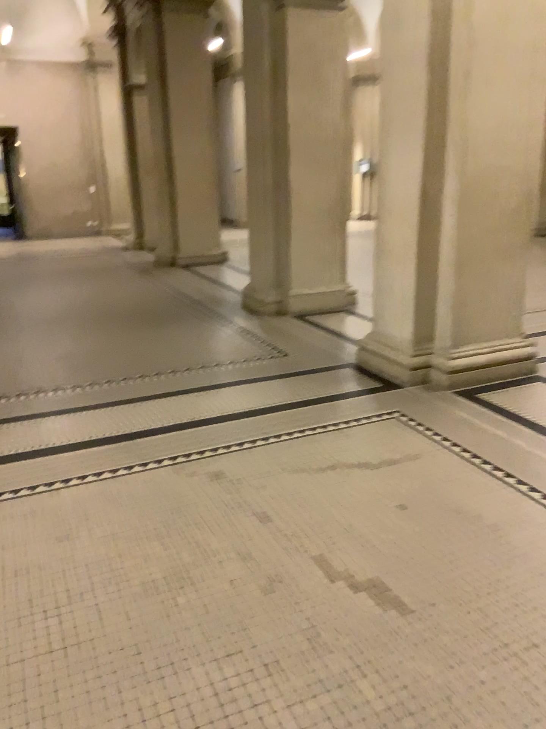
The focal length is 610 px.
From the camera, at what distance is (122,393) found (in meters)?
4.32

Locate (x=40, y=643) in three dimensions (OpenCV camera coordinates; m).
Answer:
(-0.77, 0.96, 2.03)

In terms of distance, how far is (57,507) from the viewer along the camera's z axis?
2.86 metres

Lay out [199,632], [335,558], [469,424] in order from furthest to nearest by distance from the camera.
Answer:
[469,424], [335,558], [199,632]

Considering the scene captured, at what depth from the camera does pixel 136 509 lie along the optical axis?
9.25ft

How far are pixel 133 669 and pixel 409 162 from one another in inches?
138

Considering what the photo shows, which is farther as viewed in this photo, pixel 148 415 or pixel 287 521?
pixel 148 415

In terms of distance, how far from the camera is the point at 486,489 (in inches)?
116

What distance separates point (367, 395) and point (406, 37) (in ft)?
7.89

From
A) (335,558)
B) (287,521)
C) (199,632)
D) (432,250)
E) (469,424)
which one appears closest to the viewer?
(199,632)

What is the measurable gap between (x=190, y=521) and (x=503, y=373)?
2.73 metres

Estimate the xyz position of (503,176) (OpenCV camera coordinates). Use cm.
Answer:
(153, -119, 402)

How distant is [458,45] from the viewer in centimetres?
378

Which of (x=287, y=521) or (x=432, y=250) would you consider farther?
(x=432, y=250)

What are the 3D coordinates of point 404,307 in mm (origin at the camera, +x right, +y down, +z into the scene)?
(972, -360, 4477)

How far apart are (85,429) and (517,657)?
105 inches

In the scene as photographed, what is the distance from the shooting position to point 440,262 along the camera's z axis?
162 inches

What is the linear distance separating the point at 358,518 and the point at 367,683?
92 centimetres

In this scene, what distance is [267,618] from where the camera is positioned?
6.97 feet

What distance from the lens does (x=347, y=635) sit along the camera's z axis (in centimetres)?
204

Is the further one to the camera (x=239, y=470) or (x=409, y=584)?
(x=239, y=470)

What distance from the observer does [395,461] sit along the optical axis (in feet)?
10.6

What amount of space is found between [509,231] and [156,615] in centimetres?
338
